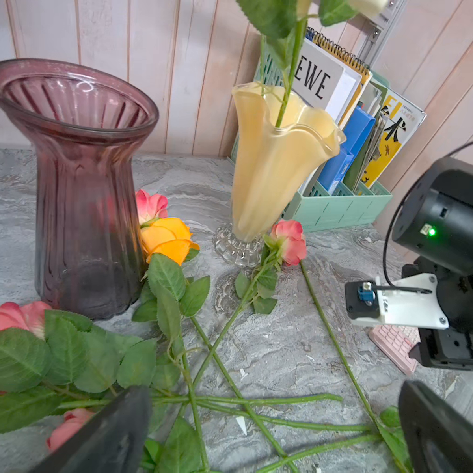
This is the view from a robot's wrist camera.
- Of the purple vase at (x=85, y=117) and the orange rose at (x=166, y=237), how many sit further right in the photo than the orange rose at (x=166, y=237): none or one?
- None
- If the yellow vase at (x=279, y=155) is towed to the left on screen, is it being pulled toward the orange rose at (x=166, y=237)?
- Yes
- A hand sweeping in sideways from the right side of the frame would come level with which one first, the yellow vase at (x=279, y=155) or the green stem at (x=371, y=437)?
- The green stem
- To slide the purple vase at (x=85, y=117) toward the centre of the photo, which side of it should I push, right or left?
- Left
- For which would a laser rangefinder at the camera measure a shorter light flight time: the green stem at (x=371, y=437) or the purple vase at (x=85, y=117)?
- The purple vase
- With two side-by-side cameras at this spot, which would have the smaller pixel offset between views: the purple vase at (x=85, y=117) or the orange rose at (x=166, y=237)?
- The orange rose
